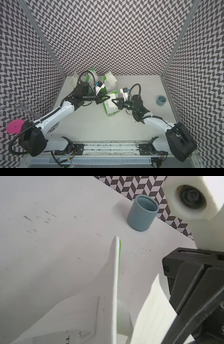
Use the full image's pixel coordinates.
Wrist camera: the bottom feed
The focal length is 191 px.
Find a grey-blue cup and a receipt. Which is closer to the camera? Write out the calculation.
Grey-blue cup: at (142, 217), depth ≈ 53.6 cm
Receipt: at (143, 334), depth ≈ 11.6 cm
Compare the depths: 11.6 < 53.6
Answer: receipt
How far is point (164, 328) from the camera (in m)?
0.125
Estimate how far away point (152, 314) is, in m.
0.118
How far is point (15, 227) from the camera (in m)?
0.431
